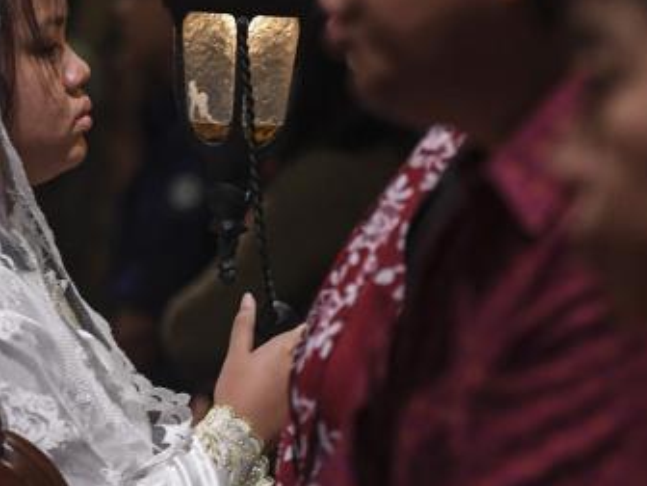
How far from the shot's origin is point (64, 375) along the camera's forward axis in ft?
21.1

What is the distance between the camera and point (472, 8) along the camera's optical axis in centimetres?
390

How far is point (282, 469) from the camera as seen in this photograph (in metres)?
5.31

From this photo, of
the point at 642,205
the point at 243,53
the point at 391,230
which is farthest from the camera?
the point at 243,53

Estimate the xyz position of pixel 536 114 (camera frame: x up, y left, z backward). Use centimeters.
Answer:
(11, -18, -394)

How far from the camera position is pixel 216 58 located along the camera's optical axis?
6.61m

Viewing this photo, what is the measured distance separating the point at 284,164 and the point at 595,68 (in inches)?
237

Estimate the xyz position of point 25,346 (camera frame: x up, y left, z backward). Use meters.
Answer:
(-0.14, 0.40, -6.36)

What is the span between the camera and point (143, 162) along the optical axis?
1217 cm

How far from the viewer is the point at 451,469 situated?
12.4 ft

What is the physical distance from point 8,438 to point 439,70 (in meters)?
2.09

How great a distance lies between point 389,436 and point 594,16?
77cm

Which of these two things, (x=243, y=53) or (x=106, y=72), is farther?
(x=106, y=72)

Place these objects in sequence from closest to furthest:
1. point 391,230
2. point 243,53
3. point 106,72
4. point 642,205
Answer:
point 642,205, point 391,230, point 243,53, point 106,72

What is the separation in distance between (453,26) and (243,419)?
100 inches

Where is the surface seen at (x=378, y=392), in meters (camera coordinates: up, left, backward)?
(-0.13, -0.05, -4.12)

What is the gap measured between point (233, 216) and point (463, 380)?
298 cm

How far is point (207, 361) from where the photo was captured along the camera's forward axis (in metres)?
8.99

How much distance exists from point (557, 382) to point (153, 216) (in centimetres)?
786

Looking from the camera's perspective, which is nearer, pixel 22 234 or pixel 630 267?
pixel 630 267

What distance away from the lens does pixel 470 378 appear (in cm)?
381

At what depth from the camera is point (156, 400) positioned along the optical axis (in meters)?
6.88

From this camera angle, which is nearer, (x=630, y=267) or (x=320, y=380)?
(x=630, y=267)
